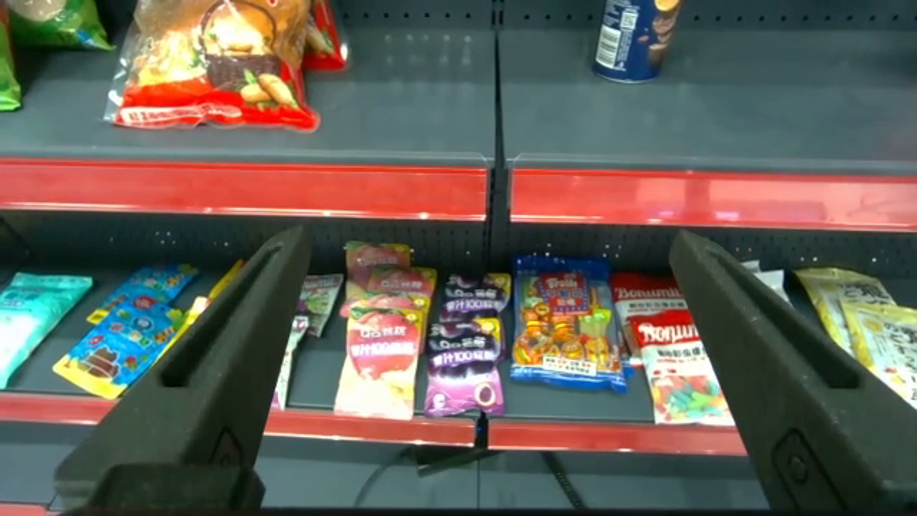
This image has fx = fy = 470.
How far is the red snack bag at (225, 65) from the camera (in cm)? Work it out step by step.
Physical span ≈ 15.4 cm
Edges: (123, 65), (300, 65)
Span in pixels = 300 - 123 = 177 px
Distance from the camera = focal length × physical span / span in pixels = 470 × 15.4 / 177 = 40.9 cm
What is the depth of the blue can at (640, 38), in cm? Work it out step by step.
Physical span ≈ 6.1 cm
Edges: (600, 31), (667, 44)
Span in pixels = √((667 - 600)² + (44 - 31)²) = 68 px
Distance from the camera = focal length × physical span / span in pixels = 470 × 6.1 / 68 = 42.2 cm
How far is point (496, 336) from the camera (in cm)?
70.2
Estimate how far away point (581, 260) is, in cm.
79.1
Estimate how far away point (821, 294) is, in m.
0.775
